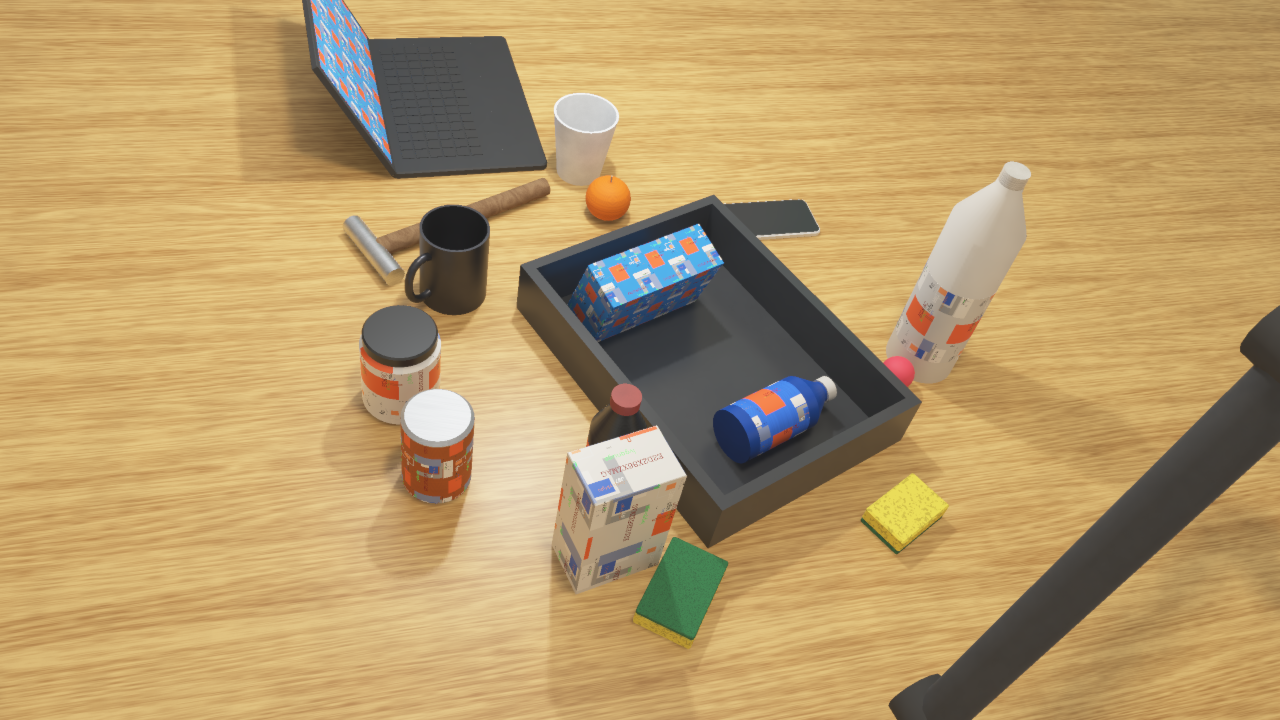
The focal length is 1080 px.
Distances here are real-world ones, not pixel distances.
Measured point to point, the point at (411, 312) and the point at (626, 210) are 0.4m apart.
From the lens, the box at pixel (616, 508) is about 1.0m away.
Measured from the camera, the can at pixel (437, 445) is 1.1m away.
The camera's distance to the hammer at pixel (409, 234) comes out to 1.4m.
